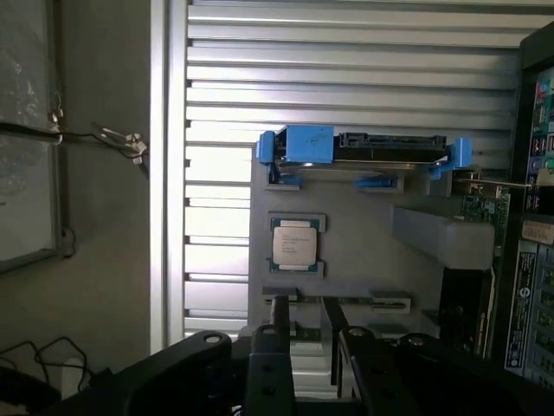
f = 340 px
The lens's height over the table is 35.0 centimeters.
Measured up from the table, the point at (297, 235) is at 1.6 centimeters.
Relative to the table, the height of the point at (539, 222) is 3.6 centimeters.
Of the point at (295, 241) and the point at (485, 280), the point at (295, 241) is lower.
